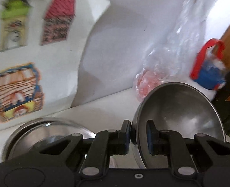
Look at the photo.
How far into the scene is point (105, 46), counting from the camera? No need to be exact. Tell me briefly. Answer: Point (105, 46) sits 10 in from the camera.
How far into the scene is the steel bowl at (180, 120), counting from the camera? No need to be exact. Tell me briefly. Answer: The steel bowl at (180, 120) sits 7 in from the camera.
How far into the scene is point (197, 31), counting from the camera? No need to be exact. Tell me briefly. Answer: Point (197, 31) sits 10 in from the camera.
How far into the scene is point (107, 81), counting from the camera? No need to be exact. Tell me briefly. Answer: Point (107, 81) sits 13 in from the camera.
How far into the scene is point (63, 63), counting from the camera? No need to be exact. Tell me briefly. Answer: Point (63, 63) sits 9 in from the camera.
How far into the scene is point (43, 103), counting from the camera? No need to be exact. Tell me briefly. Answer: Point (43, 103) sits 10 in from the camera.
